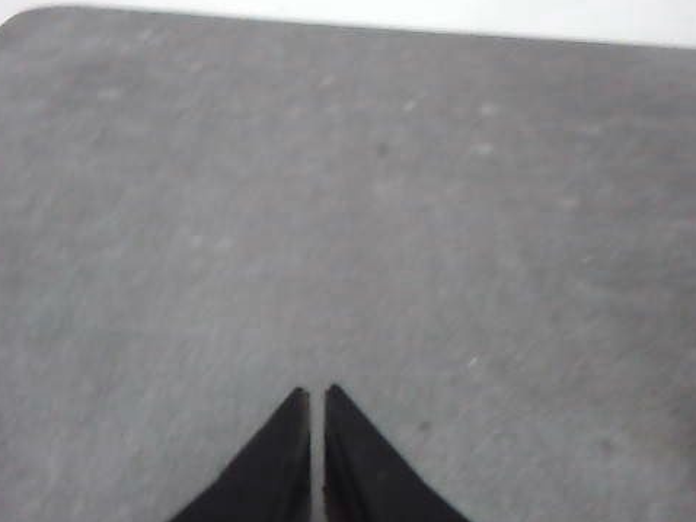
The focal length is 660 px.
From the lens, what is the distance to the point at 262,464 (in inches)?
3.64

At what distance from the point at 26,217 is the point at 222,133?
153 mm

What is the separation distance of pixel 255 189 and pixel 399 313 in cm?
13.5

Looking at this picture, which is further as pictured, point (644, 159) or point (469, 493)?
point (644, 159)

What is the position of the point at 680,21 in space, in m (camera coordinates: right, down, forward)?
(0.345, -0.250, 0.701)

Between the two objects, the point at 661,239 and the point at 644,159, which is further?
the point at 644,159

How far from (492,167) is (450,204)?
0.064 metres

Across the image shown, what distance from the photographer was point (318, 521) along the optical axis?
9.31 inches

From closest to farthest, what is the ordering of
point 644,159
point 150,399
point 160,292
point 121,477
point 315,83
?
point 121,477
point 150,399
point 160,292
point 644,159
point 315,83

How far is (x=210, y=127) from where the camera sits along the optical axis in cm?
47.2

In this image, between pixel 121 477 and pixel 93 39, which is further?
pixel 93 39

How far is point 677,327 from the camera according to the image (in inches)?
13.41

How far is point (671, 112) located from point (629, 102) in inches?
1.33

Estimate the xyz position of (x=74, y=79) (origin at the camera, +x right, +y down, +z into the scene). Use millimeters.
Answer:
(-217, -145, 517)

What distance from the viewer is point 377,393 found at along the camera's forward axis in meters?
0.285

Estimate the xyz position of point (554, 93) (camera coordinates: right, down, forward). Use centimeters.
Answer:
(17.7, -14.5, 57.8)

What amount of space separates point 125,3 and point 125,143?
0.970 feet

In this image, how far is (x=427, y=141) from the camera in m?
0.484

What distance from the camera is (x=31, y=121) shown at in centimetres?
45.3

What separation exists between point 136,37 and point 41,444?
46.1 centimetres

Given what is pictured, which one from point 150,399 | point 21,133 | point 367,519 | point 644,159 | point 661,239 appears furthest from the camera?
point 644,159

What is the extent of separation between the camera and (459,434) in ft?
0.896

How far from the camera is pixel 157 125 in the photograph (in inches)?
18.35
